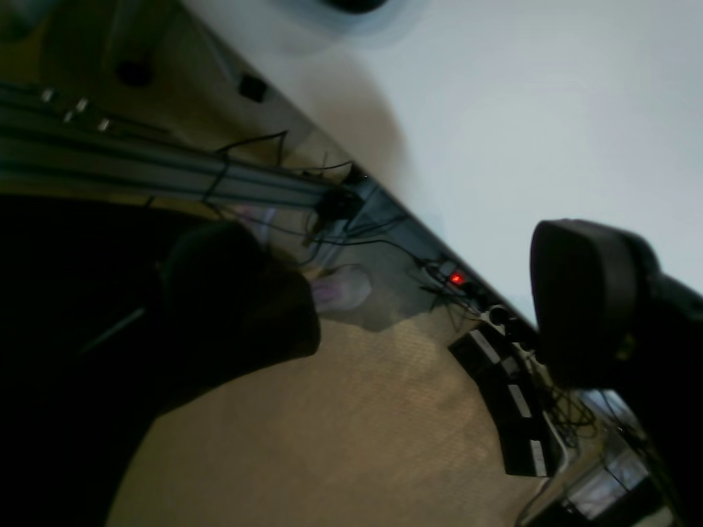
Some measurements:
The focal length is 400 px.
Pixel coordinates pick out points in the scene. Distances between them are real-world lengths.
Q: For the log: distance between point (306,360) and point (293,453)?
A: 27.0 centimetres.
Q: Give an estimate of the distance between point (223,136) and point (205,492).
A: 105.0 centimetres.
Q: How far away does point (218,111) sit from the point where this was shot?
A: 107.7 centimetres.
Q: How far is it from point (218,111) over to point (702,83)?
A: 109.4 centimetres.
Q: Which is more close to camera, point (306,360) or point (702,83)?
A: Point (702,83).
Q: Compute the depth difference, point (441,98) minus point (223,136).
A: -88.2 centimetres.
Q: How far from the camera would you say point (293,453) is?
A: 111.6 centimetres.
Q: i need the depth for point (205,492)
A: 125.6 centimetres.
